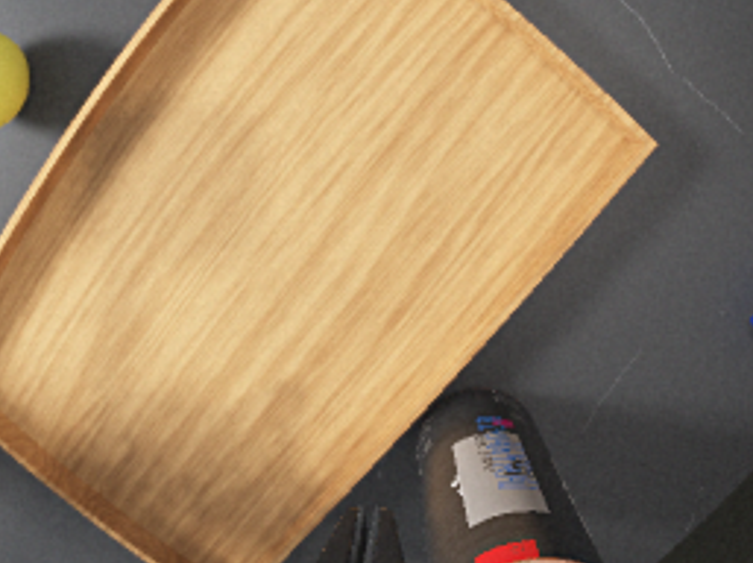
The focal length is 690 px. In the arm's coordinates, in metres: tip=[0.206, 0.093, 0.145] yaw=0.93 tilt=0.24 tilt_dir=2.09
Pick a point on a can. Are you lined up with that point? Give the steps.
Can: at (508, 552)
Spot straight below the gripper: (379, 331)
Offset right in the picture ≈ 0.036 m
Offset up in the picture ≈ -0.026 m
Picture right, in the arm's axes = (cos(yaw), sin(yaw)) = (cos(0.93), sin(0.93)) = (0.598, 0.802)
Picture up, in the arm's axes = (-sin(yaw), cos(yaw)) = (-0.802, 0.598)
Move = offset right · picture right + offset up · picture up = 0.036 · (0.598, 0.802) + (-0.026) · (-0.802, 0.598) = (0.042, 0.013) m
Goal = tip + move = (0.206, 0.093) + (0.042, 0.013) = (0.248, 0.106) m
Length of the move = √(0.042² + 0.013²) = 0.044 m
Lined up (within 0.02 m)? 0.044 ≥ 0.02, so no
